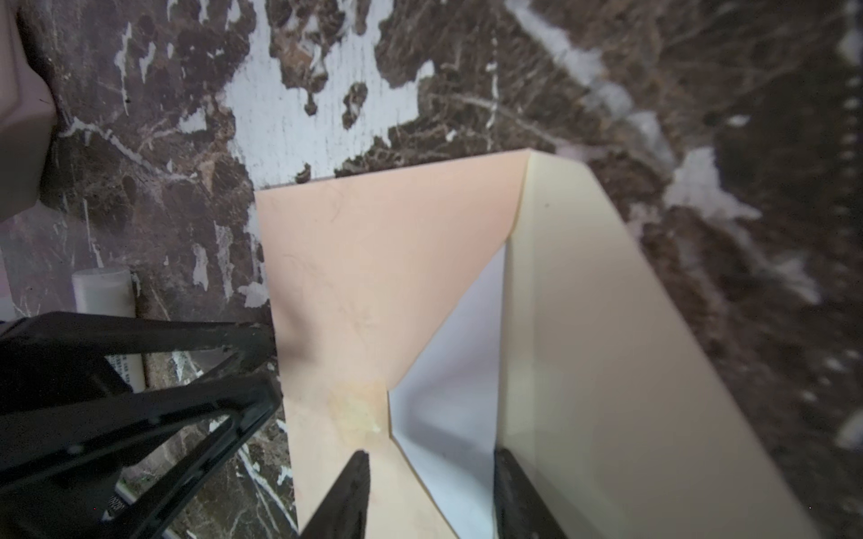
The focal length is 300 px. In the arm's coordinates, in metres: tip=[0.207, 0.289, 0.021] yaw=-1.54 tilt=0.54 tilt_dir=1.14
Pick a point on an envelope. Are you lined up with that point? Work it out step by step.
Envelope: at (478, 320)
Going straight down, the gripper lands at: (439, 422)
Error right in the image ≈ 0.011 m
Error up in the image ≈ 0.035 m
Image right, in the arm's axes = (cos(yaw), sin(yaw)) = (cos(-1.54), sin(-1.54)) = (0.031, -1.000)
Image up, in the arm's axes = (-sin(yaw), cos(yaw)) = (1.000, 0.031)
Move = error right × image right + error up × image up = 0.011 × (0.031, -1.000) + 0.035 × (1.000, 0.031) = (0.035, -0.010) m
Target = tip + move = (0.207, 0.289) + (0.035, -0.010) = (0.242, 0.279) m
Distance to move = √(0.035² + (-0.010)²) = 0.036 m
Lined up (within 0.02 m)? 0.036 ≥ 0.02, so no
